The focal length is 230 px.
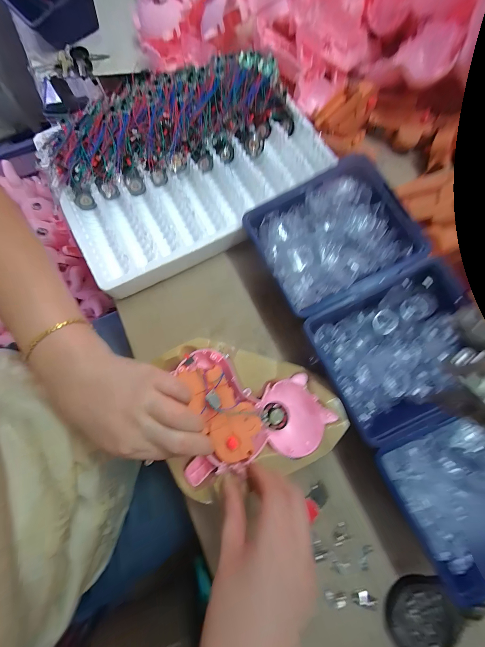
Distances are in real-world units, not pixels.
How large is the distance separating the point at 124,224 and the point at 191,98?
0.596 ft

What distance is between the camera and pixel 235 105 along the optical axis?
303mm

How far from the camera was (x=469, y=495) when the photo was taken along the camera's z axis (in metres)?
0.23

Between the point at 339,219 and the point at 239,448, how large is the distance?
0.28 metres

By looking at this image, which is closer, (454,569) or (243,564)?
(243,564)

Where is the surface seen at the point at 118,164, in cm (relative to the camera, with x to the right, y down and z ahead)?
(-16.4, -20.9, 30.9)

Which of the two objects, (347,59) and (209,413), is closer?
(209,413)

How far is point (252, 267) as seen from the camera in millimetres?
313

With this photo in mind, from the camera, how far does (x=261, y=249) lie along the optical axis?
27.9 centimetres

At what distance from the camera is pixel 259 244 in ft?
0.92

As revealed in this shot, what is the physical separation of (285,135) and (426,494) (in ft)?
1.51

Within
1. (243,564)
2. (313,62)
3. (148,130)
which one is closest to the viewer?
(243,564)

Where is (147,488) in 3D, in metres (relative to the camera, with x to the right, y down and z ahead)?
(-0.129, 0.224, 0.319)

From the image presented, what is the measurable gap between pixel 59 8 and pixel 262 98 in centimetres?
36.8

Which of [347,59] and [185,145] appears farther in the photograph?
[347,59]

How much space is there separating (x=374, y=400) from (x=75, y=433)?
326mm

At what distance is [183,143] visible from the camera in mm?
309

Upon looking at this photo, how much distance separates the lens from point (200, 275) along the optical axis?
1.056 ft

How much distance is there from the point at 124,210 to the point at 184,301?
0.15 meters

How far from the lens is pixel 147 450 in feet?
0.60

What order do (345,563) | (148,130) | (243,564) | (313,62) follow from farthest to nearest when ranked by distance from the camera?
(313,62) → (148,130) → (345,563) → (243,564)

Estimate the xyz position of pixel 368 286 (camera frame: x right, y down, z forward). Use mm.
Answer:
(135, -40, 252)

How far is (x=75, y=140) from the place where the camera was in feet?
0.97
